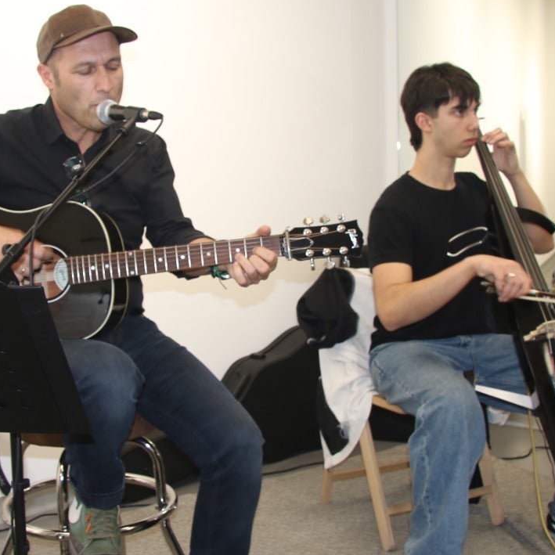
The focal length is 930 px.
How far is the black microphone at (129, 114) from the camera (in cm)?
156.4
